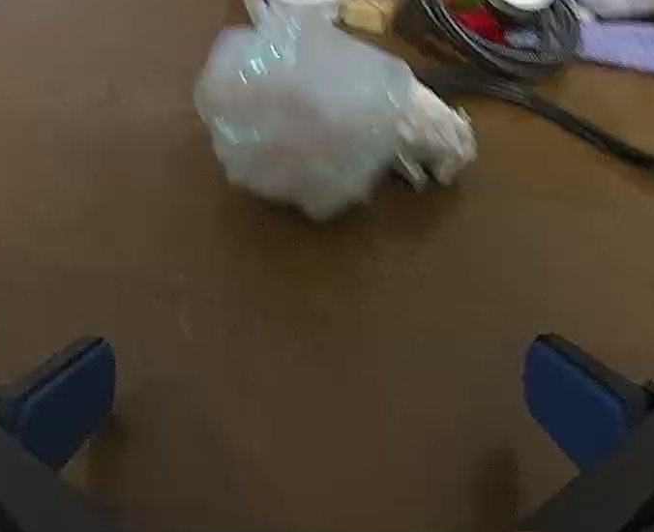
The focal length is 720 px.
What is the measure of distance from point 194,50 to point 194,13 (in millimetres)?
44

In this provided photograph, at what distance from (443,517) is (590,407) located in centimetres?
4.6

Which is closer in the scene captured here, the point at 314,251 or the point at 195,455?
the point at 195,455

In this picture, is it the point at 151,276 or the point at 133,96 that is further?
the point at 133,96

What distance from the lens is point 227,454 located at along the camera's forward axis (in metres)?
0.156

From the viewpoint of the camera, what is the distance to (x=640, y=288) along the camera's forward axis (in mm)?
208

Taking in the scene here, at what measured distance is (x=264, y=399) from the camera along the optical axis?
168mm

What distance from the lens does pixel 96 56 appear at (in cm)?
29.1

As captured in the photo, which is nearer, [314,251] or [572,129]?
[314,251]

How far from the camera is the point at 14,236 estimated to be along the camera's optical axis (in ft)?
0.658

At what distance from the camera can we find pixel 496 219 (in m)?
0.228

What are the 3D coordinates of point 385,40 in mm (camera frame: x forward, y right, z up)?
(326, 28, 105)

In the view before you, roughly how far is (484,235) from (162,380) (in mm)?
109

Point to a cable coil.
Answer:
(488, 4)

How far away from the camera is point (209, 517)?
5.64 inches

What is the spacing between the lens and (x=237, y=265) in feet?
0.661

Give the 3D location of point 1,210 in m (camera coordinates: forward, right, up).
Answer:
(0.209, -0.101, 0.015)

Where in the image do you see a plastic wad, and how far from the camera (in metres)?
(304, 125), 0.191 metres
